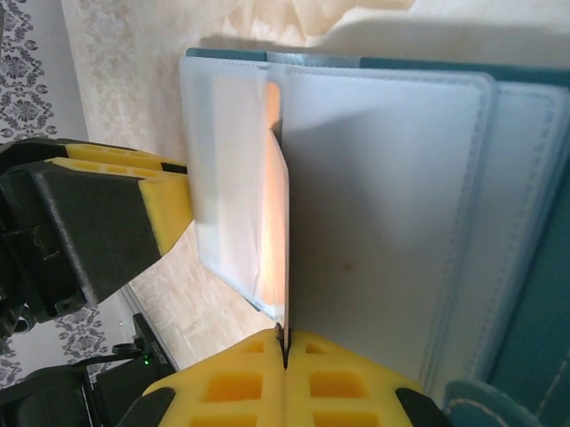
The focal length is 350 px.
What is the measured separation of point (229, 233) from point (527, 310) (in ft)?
0.352

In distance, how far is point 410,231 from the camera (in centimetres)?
7.9

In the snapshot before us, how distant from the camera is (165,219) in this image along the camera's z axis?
0.157 m

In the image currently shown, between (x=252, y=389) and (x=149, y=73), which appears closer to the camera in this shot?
(x=252, y=389)

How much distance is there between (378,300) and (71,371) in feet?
1.232

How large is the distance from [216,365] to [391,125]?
63 millimetres

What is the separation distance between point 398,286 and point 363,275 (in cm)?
1.0

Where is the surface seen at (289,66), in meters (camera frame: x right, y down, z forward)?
(0.001, -0.043, 0.098)

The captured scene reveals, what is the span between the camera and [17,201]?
12.8cm

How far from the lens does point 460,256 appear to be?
0.072 metres

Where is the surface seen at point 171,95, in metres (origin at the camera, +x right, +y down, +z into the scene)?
(-0.064, -0.069, 0.197)

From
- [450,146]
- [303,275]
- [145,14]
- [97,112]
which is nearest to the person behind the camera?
[450,146]

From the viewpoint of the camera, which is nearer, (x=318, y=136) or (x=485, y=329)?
(x=485, y=329)

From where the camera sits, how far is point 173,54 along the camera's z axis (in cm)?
18.2

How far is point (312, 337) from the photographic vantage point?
0.275ft

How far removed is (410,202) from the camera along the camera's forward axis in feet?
0.254

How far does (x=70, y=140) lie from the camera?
18.8cm
